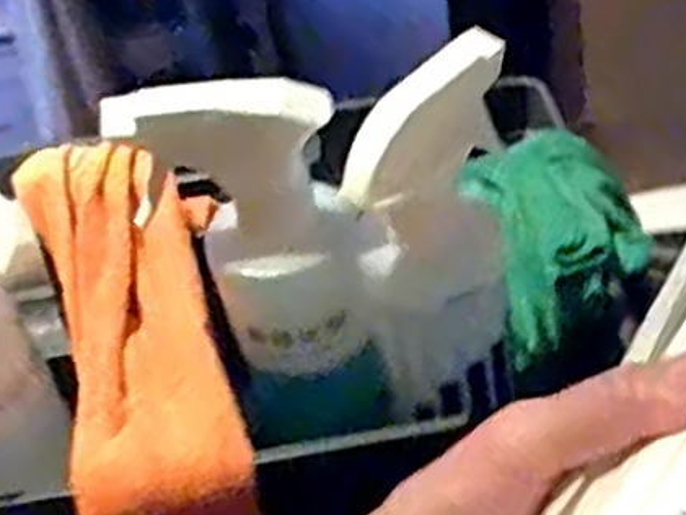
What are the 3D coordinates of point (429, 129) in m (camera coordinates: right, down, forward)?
(0.032, -0.048, 0.377)

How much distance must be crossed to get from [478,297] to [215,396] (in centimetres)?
11.9

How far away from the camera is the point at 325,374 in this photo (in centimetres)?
44.4

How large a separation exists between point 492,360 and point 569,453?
14.5 centimetres

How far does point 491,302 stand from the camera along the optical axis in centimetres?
41.3

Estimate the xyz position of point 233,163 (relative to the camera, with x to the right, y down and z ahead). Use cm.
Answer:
(-4.1, -3.7, 40.9)

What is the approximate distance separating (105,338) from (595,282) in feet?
0.727

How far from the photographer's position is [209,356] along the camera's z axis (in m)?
0.448

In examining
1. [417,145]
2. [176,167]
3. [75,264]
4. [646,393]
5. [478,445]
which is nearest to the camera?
[646,393]

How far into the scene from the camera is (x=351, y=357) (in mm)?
438

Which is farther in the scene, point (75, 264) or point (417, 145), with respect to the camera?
point (75, 264)

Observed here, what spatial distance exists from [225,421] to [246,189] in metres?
0.097

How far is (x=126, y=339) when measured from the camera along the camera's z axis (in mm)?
461

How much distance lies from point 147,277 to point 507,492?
0.722ft

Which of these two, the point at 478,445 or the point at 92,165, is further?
the point at 92,165

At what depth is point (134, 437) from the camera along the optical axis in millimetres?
447

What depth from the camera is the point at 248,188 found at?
16.41 inches

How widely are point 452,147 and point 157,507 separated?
0.609 feet

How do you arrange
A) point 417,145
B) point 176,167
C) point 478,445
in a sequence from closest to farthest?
1. point 478,445
2. point 417,145
3. point 176,167

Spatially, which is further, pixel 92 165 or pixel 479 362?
pixel 92 165

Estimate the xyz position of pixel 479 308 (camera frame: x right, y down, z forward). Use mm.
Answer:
(56, 21, 411)

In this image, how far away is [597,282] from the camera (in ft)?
1.550

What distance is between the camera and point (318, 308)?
42.9cm
